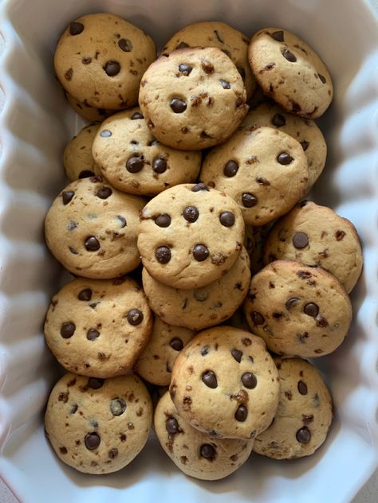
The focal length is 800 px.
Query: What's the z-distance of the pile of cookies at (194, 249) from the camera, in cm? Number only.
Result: 43.0
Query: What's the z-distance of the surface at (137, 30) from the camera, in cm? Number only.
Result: 48.0
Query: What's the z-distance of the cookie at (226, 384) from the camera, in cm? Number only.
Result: 43.2
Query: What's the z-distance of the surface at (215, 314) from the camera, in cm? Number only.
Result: 45.4
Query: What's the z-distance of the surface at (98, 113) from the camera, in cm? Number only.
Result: 49.1
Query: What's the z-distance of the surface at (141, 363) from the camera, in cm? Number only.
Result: 47.5
